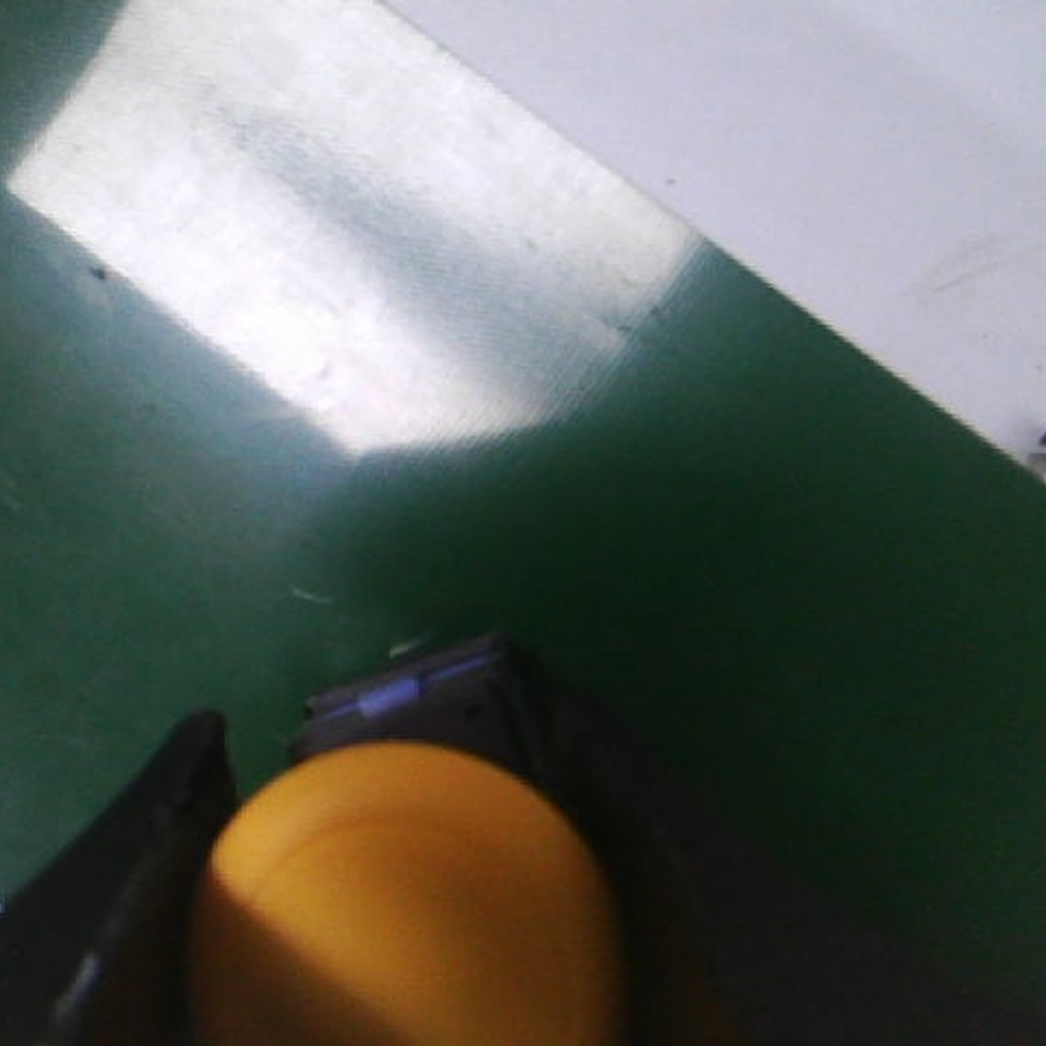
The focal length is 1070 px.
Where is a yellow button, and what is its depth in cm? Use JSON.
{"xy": [397, 894], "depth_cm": 8.8}
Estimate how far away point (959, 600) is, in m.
0.16
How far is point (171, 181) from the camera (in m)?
0.17
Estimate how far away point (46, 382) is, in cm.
16.8
